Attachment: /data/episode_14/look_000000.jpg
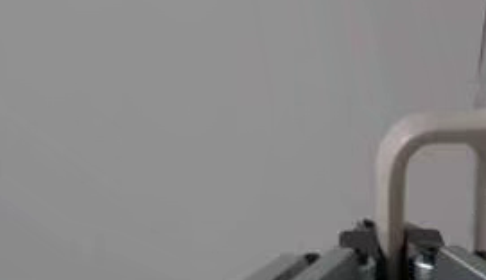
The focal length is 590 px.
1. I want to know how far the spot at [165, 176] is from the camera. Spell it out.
six hundred twenty millimetres
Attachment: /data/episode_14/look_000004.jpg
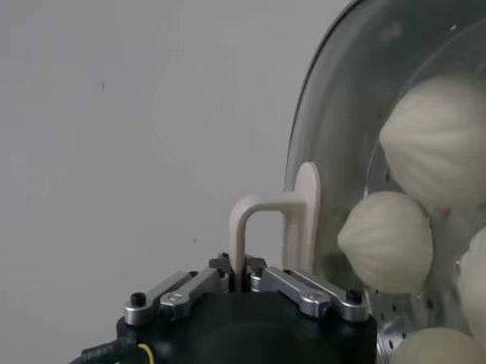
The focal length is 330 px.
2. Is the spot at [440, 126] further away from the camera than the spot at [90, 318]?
no
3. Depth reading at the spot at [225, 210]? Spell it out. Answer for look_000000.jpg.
six hundred seven millimetres
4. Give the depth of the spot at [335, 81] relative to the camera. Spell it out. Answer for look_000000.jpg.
five hundred twenty-five millimetres
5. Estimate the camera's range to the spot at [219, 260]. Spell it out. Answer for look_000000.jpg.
six hundred twenty-seven millimetres
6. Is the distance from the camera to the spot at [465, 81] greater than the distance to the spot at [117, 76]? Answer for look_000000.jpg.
no
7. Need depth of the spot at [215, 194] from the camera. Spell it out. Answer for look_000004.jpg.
four hundred eighty-one millimetres
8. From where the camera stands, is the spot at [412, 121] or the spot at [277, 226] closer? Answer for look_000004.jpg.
the spot at [412, 121]
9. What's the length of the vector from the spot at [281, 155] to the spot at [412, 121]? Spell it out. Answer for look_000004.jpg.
two hundred ninety-eight millimetres
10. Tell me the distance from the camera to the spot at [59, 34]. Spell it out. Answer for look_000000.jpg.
six hundred nineteen millimetres
